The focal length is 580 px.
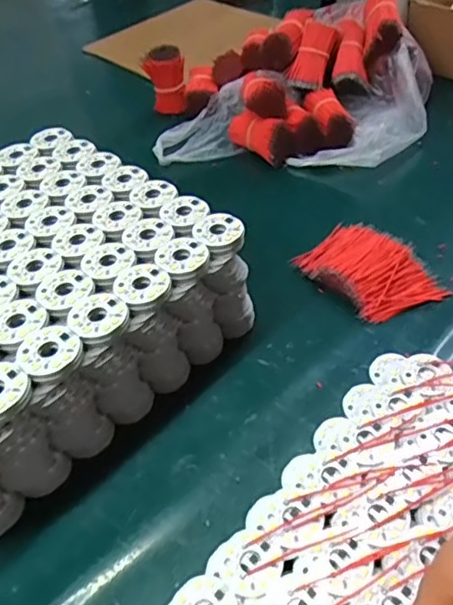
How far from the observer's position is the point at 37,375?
0.967ft

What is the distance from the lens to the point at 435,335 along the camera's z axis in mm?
395

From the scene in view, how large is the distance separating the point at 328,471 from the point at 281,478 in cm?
2.7

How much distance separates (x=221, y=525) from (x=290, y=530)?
0.038m

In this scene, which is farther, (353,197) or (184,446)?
(353,197)

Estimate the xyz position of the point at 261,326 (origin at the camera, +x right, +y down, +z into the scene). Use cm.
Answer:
(2.5, 1.7, 41.8)

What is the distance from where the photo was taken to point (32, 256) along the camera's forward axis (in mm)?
357

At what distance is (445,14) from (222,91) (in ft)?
0.793

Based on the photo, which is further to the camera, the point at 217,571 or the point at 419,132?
the point at 419,132

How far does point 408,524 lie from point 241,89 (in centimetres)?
44.2

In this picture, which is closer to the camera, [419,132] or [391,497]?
[391,497]

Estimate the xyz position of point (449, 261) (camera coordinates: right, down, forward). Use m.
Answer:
(0.171, -0.032, 0.441)

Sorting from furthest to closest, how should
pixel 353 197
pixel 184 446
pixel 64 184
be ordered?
1. pixel 353 197
2. pixel 64 184
3. pixel 184 446

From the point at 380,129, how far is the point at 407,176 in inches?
2.65

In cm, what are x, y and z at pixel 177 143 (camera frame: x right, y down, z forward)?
(-4.9, -16.1, 58.2)

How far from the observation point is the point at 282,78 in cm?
58.5

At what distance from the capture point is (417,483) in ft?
1.036

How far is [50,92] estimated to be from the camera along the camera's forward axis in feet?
6.044

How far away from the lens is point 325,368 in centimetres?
38.6

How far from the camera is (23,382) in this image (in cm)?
29.1

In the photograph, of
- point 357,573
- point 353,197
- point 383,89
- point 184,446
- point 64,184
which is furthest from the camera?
point 383,89

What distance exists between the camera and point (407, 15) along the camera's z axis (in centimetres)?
60.1

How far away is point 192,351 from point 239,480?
0.085 meters
